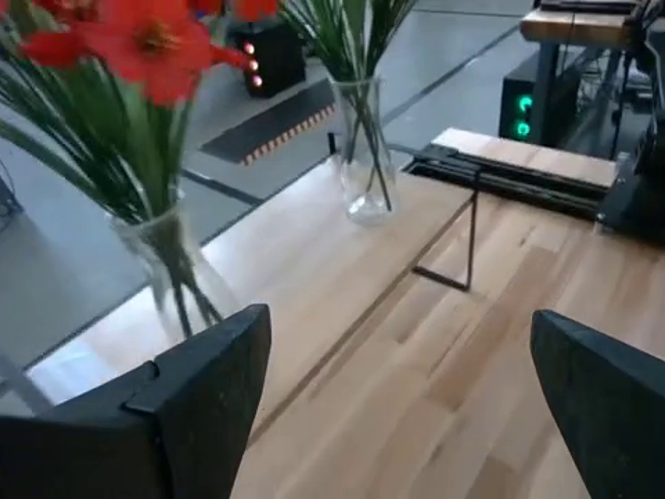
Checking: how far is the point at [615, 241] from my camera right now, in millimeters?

586mm

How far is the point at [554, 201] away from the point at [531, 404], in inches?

13.8in

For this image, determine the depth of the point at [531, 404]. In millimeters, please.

432mm

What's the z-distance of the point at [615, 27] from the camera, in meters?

1.326m

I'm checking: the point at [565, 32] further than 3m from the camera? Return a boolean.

false

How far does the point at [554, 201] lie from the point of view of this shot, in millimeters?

657mm

